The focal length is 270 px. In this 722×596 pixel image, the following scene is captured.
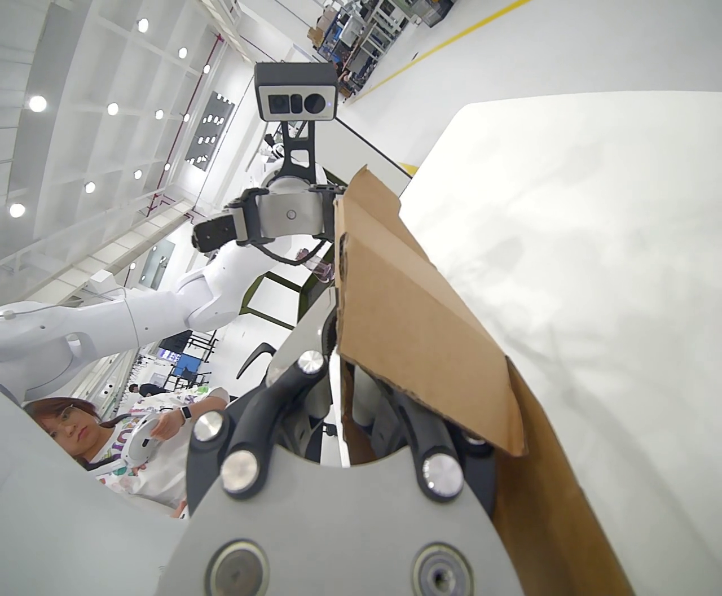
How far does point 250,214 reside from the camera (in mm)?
222

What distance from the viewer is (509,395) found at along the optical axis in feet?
0.292

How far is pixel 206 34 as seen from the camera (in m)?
5.086

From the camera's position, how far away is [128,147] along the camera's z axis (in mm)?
4791

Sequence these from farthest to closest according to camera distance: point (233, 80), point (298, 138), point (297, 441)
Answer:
1. point (233, 80)
2. point (298, 138)
3. point (297, 441)

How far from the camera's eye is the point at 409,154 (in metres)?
2.080

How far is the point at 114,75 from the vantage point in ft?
12.451

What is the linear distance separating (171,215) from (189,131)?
6.004 ft

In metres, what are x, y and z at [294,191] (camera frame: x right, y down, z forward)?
(-0.055, -0.087, 0.253)

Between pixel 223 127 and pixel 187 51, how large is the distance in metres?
1.432

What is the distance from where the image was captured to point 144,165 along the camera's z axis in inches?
212.34

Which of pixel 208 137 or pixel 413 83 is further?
pixel 208 137

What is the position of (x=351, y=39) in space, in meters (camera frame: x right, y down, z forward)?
(0.008, -3.815, 3.999)

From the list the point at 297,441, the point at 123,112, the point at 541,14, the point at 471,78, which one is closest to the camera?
the point at 297,441

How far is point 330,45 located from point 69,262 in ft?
19.389

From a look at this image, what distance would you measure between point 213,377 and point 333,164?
13.469 feet

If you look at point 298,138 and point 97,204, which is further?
point 97,204

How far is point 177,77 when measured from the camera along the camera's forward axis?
5008 mm

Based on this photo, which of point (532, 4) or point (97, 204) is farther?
point (97, 204)

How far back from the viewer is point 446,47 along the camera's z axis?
7.810 ft

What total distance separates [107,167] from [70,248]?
1.587 metres

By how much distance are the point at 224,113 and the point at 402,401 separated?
7114 mm

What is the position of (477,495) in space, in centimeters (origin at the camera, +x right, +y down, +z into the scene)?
(2.9, 4.9, 5.8)
